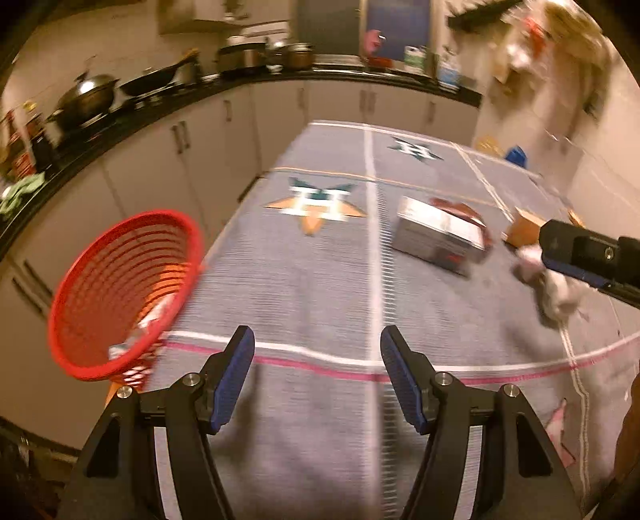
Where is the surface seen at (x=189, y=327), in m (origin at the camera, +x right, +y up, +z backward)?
(-0.090, -0.043, -0.151)

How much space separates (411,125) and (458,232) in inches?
56.10

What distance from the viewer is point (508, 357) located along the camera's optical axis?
13.8 centimetres

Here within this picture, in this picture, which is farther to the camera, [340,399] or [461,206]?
[461,206]

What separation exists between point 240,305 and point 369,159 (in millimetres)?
295

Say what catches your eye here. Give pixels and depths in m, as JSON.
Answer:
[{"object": "worktop", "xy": [304, 279], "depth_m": 0.185}, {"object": "red basket", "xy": [120, 293], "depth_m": 0.258}, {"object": "silver-white box", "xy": [436, 235], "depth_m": 0.181}]

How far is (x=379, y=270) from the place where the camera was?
7.64 inches

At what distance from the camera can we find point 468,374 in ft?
0.44

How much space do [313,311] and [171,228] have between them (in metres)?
0.20

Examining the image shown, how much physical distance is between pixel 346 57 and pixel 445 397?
214.0cm

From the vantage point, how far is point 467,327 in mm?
158

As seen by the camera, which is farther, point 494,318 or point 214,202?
point 214,202

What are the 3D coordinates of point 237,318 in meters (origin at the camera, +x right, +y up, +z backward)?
(-0.055, -0.036, -0.159)

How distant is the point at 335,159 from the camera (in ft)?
1.11

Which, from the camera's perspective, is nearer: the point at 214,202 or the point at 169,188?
the point at 169,188

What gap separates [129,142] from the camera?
54.2cm

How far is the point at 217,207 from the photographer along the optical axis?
1.23 metres

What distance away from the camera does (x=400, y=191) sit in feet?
0.93
